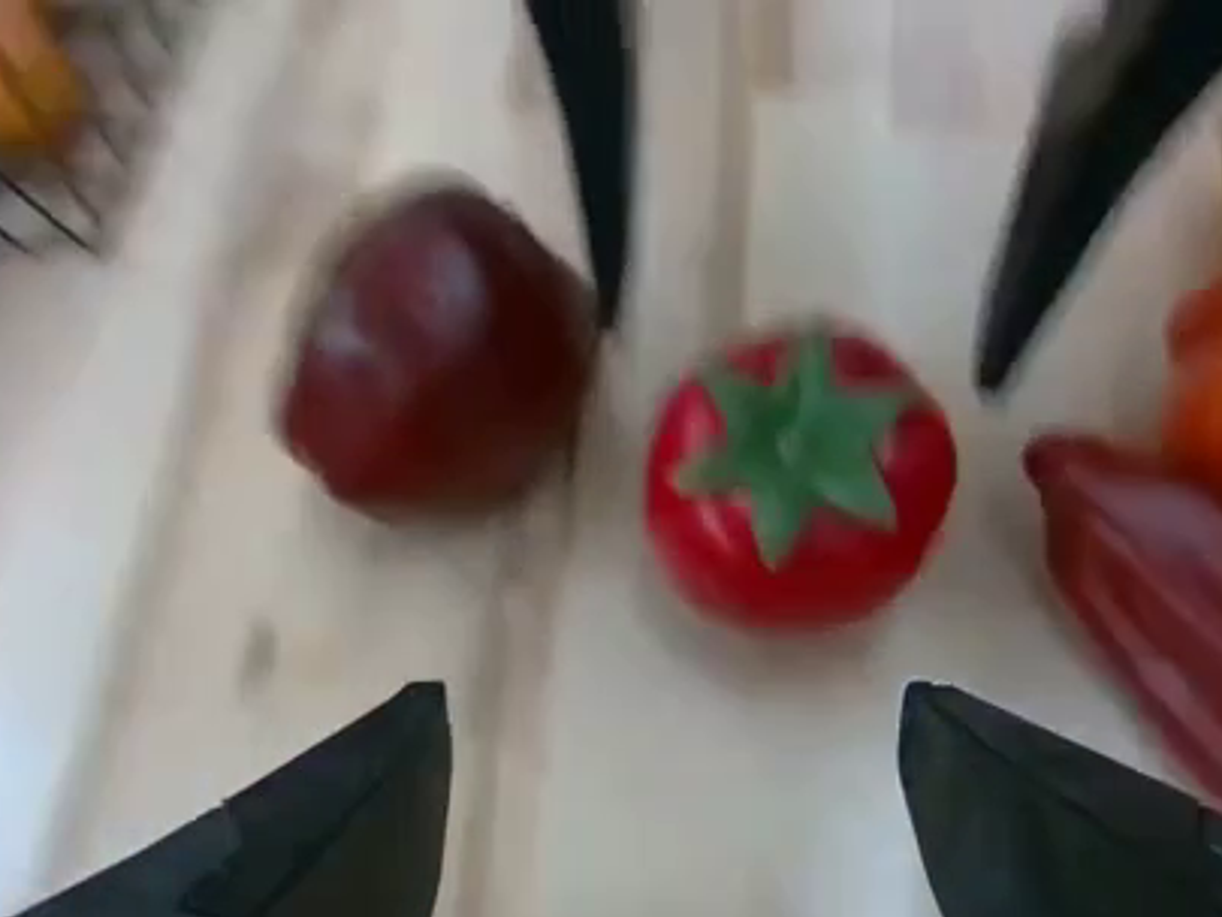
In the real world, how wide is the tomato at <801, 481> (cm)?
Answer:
approx. 6.4 centimeters
